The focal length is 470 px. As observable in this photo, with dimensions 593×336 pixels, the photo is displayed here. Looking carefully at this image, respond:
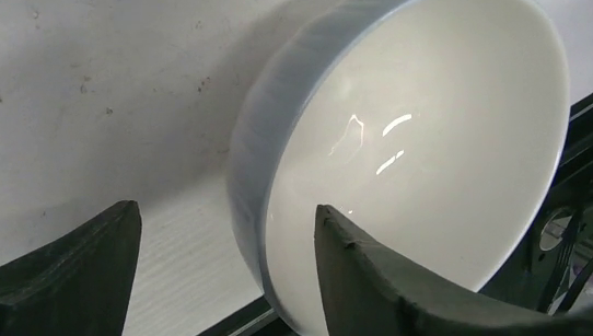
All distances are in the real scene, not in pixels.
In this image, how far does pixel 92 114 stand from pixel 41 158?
0.022 m

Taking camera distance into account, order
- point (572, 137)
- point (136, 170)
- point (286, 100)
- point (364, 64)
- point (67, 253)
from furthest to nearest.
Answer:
point (572, 137) → point (364, 64) → point (136, 170) → point (286, 100) → point (67, 253)

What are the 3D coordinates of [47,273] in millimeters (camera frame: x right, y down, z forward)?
(-46, 20, 83)

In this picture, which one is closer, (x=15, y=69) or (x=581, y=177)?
(x=15, y=69)

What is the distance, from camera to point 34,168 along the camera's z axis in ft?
0.472

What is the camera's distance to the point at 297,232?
8.03 inches

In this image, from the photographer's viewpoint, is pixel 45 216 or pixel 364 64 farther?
pixel 364 64

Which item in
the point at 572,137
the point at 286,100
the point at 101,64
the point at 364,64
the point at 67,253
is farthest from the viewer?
the point at 572,137

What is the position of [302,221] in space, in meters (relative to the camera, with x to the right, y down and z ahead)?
(0.002, 0.023, 0.206)

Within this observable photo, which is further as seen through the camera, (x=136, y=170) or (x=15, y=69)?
(x=136, y=170)

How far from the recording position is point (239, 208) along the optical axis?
5.02 inches

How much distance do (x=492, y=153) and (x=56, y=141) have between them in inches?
6.00

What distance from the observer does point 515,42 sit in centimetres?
14.9

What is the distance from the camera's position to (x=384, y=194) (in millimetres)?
208

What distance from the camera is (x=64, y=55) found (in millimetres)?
136

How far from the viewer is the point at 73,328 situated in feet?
0.275

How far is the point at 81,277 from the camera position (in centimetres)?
8.8

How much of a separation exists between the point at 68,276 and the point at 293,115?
0.058 meters

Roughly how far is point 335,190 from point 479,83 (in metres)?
0.075

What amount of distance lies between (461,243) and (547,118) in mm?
53

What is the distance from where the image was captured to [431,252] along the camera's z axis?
0.615 ft

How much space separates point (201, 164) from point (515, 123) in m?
0.112

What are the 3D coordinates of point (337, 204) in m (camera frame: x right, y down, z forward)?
(0.018, 0.016, 0.217)
